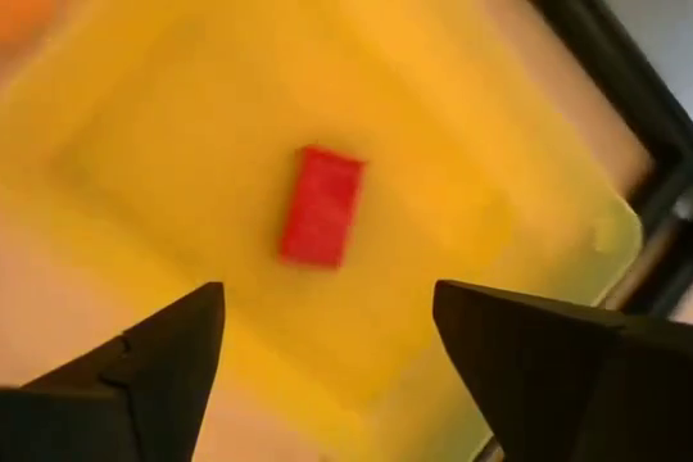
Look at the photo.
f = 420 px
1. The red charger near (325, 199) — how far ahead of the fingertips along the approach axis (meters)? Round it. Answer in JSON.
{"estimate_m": 0.12}
